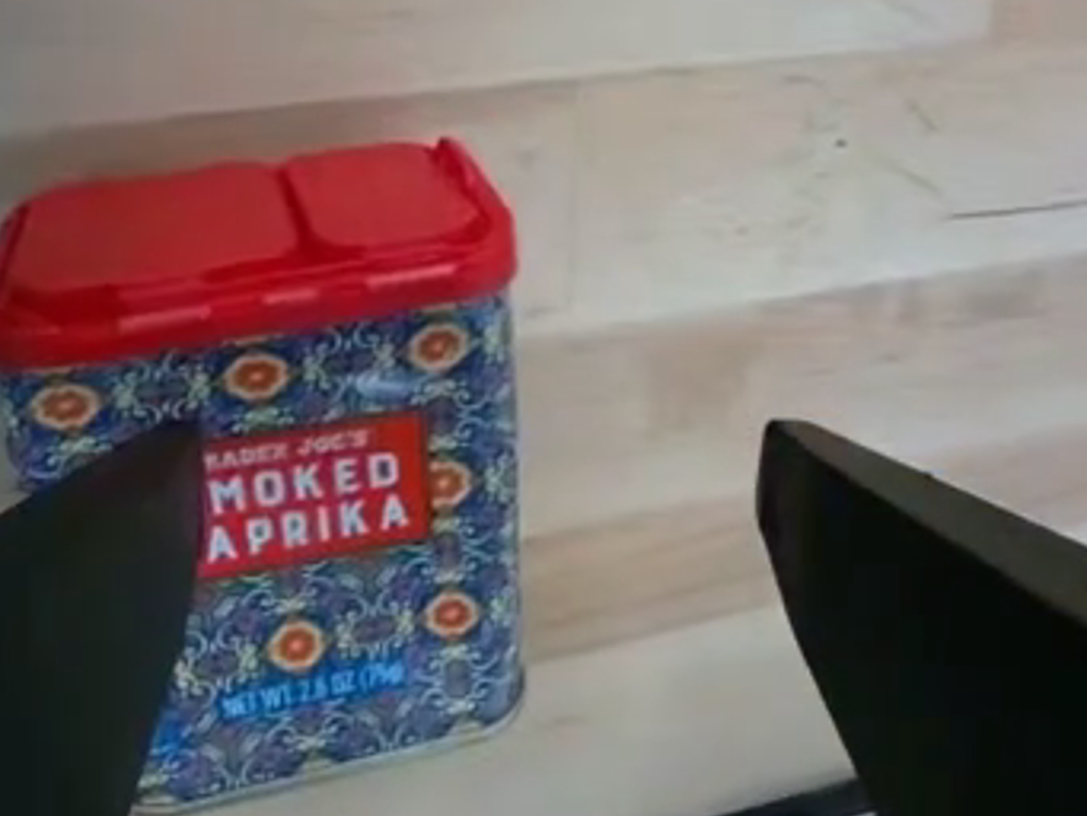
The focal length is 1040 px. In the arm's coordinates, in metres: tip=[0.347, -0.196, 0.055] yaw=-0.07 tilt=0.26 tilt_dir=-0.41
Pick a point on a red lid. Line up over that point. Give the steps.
Red lid: pixel (221, 253)
Spot straight below the gripper: (438, 365)
Error right in the image ≈ -0.025 m
Error up in the image ≈ 0.015 m
Image right, in the arm's axes = (cos(yaw), sin(yaw)) = (cos(-0.07), sin(-0.07)) = (0.998, -0.070)
Image up, in the arm's axes = (-sin(yaw), cos(yaw)) = (0.070, 0.998)
Move = error right · image right + error up · image up = -0.025 · (0.998, -0.070) + 0.015 · (0.070, 0.998) = (-0.024, 0.017) m
New position = tip + move = (0.347, -0.196) + (-0.024, 0.017) = (0.323, -0.179) m
Distance to move = √((-0.024)² + 0.017²) = 0.029 m
Lined up to begin with (within 0.02 m)? 0.029 ≥ 0.02, so no
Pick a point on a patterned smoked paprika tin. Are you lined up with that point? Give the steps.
Patterned smoked paprika tin: pixel (266, 301)
Spot straight below the gripper: (438, 365)
Error right in the image ≈ -0.021 m
Error up in the image ≈ 0.012 m
Image right, in the arm's axes = (cos(yaw), sin(yaw)) = (cos(-0.07), sin(-0.07)) = (0.998, -0.070)
Image up, in the arm's axes = (-sin(yaw), cos(yaw)) = (0.070, 0.998)
Move = error right · image right + error up · image up = -0.021 · (0.998, -0.070) + 0.012 · (0.070, 0.998) = (-0.020, 0.013) m
New position = tip + move = (0.347, -0.196) + (-0.020, 0.013) = (0.327, -0.183) m
Distance to move = √((-0.020)² + 0.013²) = 0.024 m
Lined up (within 0.02 m)? 0.024 ≥ 0.02, so no
